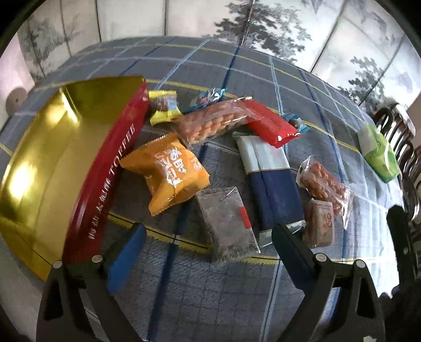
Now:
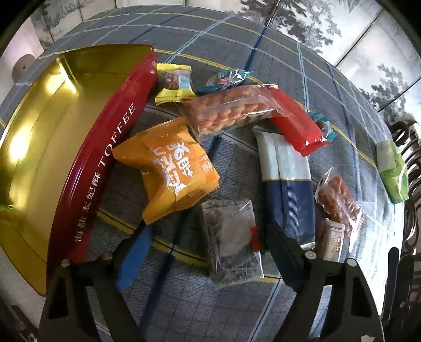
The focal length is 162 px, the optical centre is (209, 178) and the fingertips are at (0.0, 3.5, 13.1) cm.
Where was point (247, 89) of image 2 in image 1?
[224, 104]
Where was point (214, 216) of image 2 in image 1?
[207, 201]
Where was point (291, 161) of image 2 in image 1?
[269, 155]
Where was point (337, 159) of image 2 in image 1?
[316, 150]
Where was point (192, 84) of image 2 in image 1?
[179, 105]
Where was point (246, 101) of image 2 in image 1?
[224, 113]
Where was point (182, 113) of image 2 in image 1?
[173, 129]
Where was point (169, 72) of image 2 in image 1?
[159, 97]
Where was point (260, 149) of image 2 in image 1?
[240, 150]
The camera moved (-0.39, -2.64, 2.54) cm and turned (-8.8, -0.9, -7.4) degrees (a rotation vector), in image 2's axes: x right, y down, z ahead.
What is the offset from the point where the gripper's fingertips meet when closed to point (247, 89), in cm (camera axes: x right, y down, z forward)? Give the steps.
In image 1: (224, 104)
Lens distortion: too large to triangulate
Depth by eye ≈ 14.5 cm
Right of the camera ≈ 3.9 cm
Down from the camera ≈ -9.1 cm
Offset = (right, down, depth) - fingertips = (3.9, -9.1, 14.5) - (0.0, 3.5, 13.1) = (3.9, -12.6, 1.4) cm
Would closing now pinch that exact spot? no
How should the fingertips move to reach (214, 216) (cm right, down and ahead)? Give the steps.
In image 1: (207, 201)
Lens distortion: small
Corrected for the turn = (207, 201) rotated by (8.8, 0.9, 7.4) degrees = (208, 176)
Shift in y = 176 - 216 = -40 px
Pixels from centre = 176 - 178 = -2 px
Depth = (focal length · move down - pixels from centre · move ahead) / shift = (162 · (-2.64) - (-2) · 2.54) / (-40) = (-427.68 - (-5.08)) / (-40) = -422.6 / (-40) = 10.6 cm
Right of the camera = (x - centre x) · depth / focal length = (214 - 209) · 10.6 / 162 = 0.3 cm
Down from the camera = (y - centre y) · depth / focal length = (216 - 178) · 10.6 / 162 = 2.5 cm
Offset = (right, down, depth) - fingertips = (0.3, 2.5, 10.6) - (0.0, 3.5, 13.1) = (0.3, -1.0, -2.5) cm
Would closing now pinch that exact spot? maybe
